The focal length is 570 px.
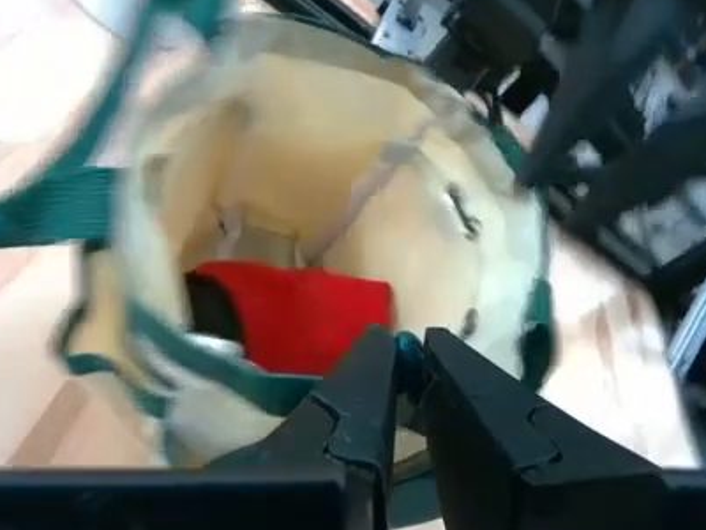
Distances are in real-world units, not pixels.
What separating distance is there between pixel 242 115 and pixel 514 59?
35.8 centimetres

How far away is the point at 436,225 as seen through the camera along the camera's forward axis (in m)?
0.272

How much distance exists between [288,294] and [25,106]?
0.188m

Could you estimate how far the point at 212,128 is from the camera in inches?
9.10

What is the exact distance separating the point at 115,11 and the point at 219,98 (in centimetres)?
21.3

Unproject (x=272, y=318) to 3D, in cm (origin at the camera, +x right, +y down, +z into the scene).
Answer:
(-3.4, 2.3, 24.2)

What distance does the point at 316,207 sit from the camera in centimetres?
31.0

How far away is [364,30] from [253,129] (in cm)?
38.1

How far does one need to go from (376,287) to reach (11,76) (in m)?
0.234

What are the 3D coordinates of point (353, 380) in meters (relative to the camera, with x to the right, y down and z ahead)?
(0.000, 0.016, 0.081)

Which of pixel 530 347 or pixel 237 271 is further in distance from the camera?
pixel 237 271

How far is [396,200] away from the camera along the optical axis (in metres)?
0.288

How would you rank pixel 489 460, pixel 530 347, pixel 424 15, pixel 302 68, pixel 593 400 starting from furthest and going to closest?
pixel 424 15 > pixel 593 400 > pixel 302 68 > pixel 530 347 > pixel 489 460

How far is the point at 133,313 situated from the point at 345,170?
17.1 centimetres

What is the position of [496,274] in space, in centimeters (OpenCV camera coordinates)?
(5.8, 0.4, 23.3)

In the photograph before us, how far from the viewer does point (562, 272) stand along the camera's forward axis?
0.577 metres

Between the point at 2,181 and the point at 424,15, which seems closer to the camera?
the point at 2,181

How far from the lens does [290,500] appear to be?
36mm

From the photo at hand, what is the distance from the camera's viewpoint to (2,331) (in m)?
0.239

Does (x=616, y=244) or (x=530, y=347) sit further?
(x=616, y=244)

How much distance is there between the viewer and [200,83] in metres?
0.203

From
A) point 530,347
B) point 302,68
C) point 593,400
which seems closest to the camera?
point 530,347

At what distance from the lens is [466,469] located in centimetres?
7.6
